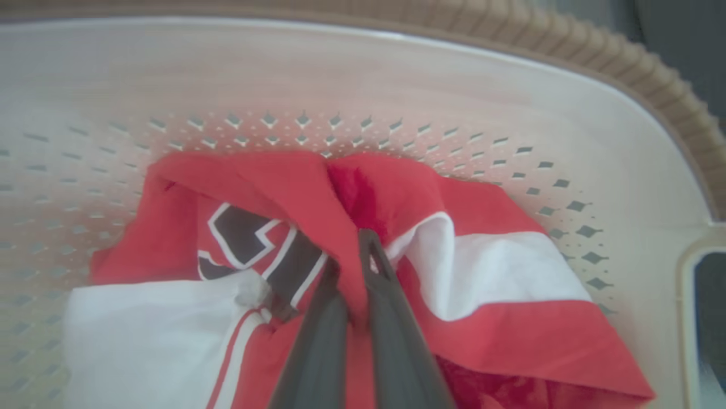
Judging by depth only, is the point at (x=654, y=31) nearer to the viewer than the point at (x=85, y=24)? No.
Check which of the point at (x=59, y=284) and the point at (x=656, y=41) is farther from the camera. The point at (x=656, y=41).
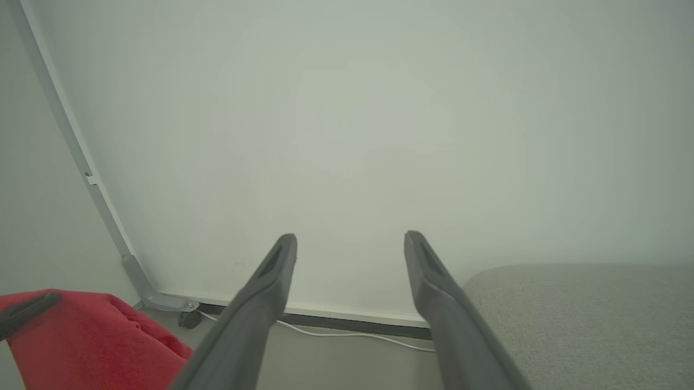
Judging by depth only, is the point at (x=423, y=24) nearer to the viewer than the point at (x=391, y=236)? Yes.
Check which of the point at (x=390, y=95) and the point at (x=346, y=322) is farther from the camera. The point at (x=346, y=322).
